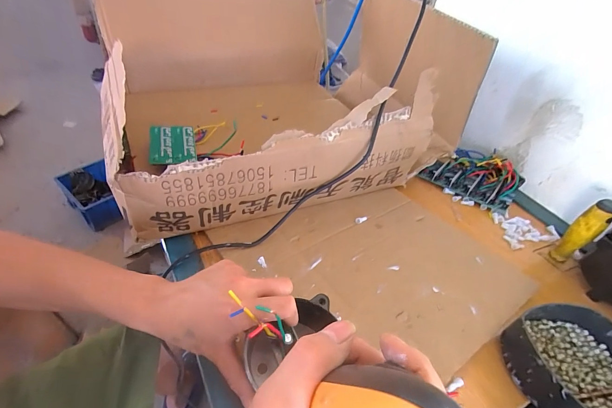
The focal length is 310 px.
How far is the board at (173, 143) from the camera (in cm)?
45.7
